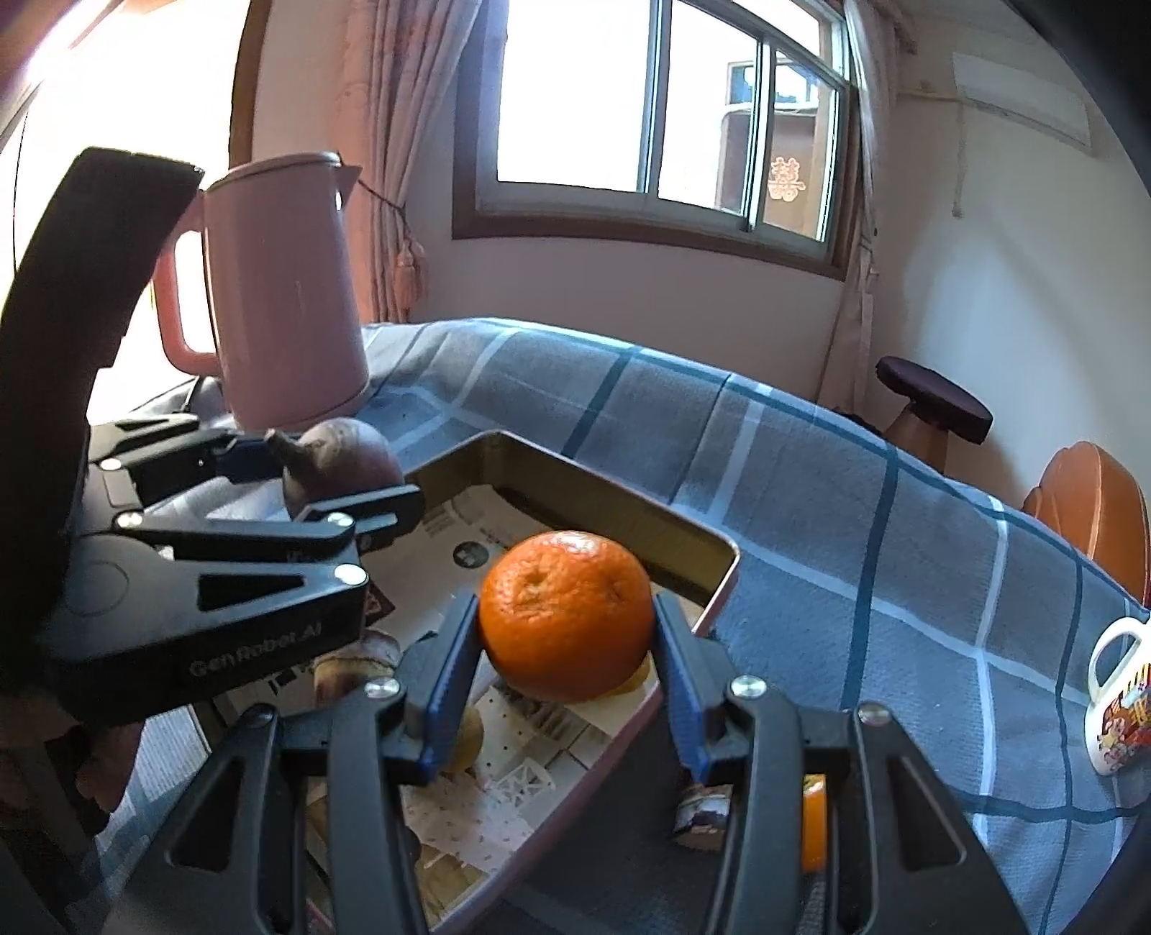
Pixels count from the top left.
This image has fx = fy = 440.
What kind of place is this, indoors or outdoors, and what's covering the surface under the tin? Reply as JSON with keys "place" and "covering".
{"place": "indoors", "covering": "plaid cloth"}
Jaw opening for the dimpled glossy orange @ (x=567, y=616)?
about 4.4 cm
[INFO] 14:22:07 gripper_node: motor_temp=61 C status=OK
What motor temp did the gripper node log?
The gripper node logged a motor temp of 61 C.
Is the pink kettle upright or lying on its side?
upright
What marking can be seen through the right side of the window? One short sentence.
There's an orange-red Chinese-style character on a dark panel outside.
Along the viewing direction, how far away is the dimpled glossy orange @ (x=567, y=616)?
about 9.6 cm
